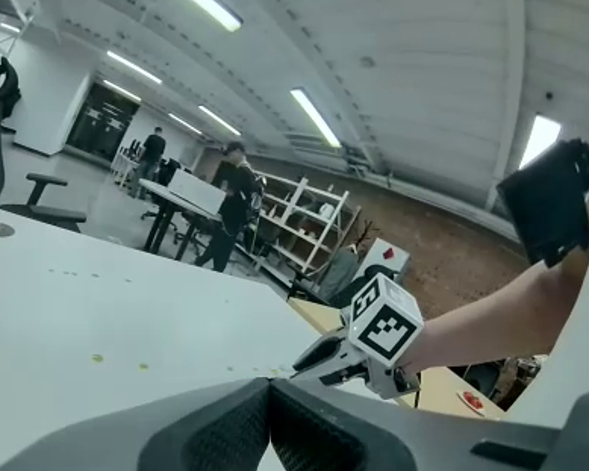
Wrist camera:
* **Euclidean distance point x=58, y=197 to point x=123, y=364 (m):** 3.65
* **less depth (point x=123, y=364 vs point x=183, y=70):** point x=123, y=364
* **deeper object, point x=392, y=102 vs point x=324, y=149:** point x=324, y=149
